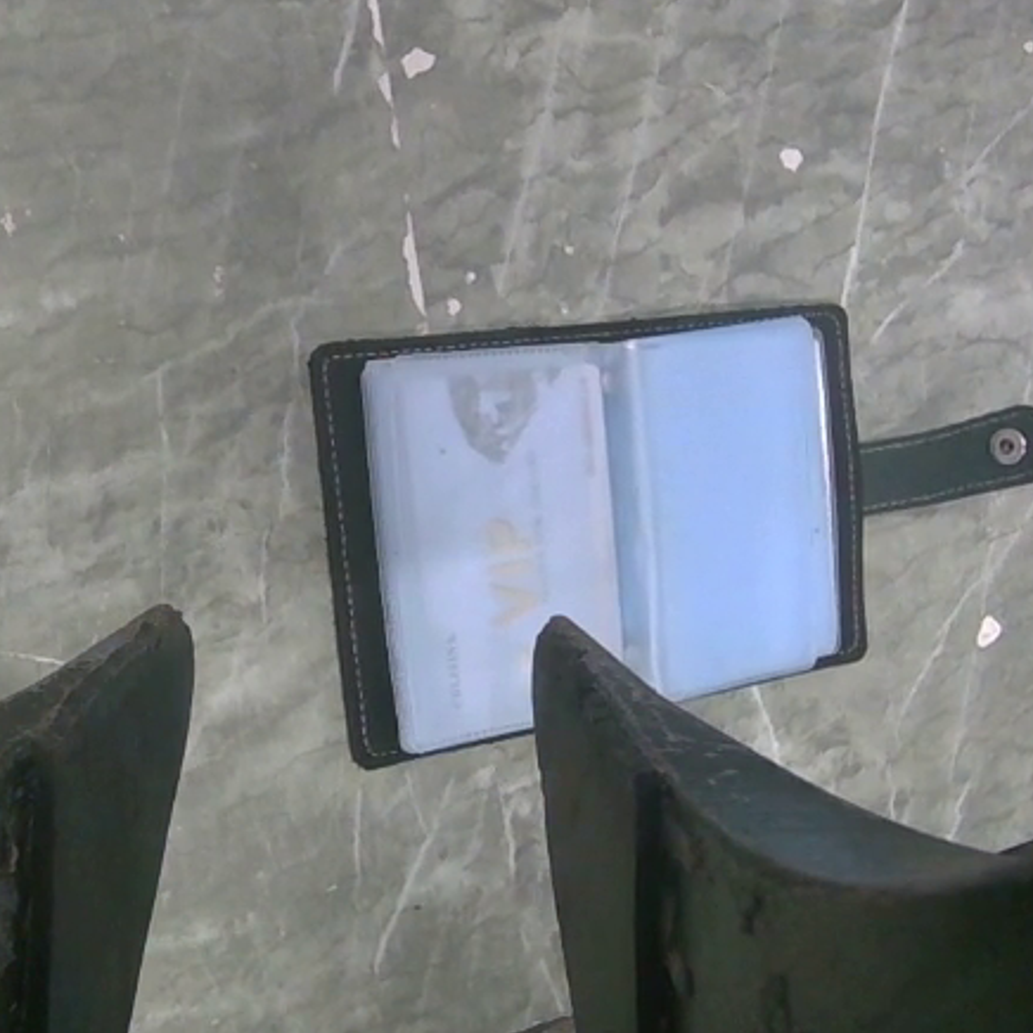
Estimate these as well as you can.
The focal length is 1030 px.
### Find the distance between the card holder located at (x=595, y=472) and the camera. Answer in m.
I'd estimate 0.261 metres.

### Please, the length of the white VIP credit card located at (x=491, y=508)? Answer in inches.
That's around 3.7 inches.

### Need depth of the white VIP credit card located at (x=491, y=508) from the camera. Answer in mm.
Maybe 253 millimetres.

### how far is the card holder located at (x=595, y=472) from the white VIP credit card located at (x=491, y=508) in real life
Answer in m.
About 0.030 metres, straight-line.

